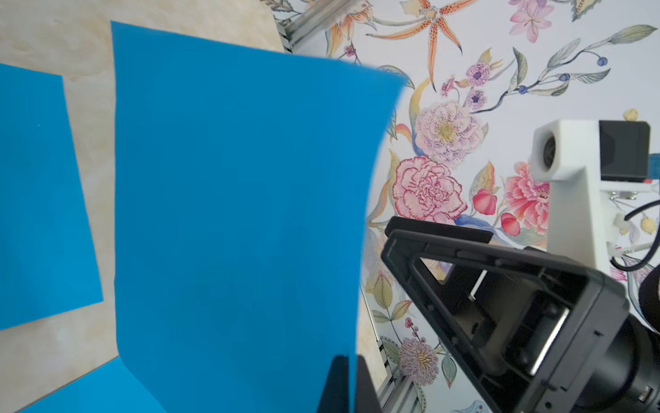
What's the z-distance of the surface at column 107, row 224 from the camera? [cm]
Approximately 28 centimetres.
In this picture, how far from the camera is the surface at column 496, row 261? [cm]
Approximately 12 centimetres.
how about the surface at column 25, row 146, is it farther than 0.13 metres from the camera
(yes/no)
Yes.
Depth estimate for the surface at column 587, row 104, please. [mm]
Approximately 434 millimetres.
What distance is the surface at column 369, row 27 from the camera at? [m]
Approximately 0.61 metres.
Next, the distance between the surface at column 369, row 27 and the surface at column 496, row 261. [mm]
Approximately 610 millimetres.
